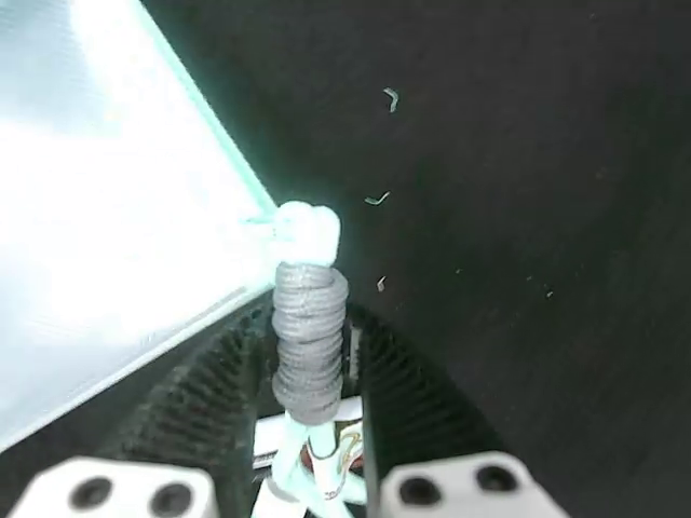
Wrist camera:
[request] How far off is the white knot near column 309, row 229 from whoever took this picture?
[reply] That's 126 mm.
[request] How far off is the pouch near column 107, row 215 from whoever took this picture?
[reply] That's 167 mm.
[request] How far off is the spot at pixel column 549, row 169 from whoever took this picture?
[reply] That's 182 mm.
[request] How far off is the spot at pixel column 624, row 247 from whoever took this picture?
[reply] That's 192 mm.
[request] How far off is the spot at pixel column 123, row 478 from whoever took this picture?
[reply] That's 74 mm.
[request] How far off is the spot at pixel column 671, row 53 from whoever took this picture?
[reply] That's 178 mm.
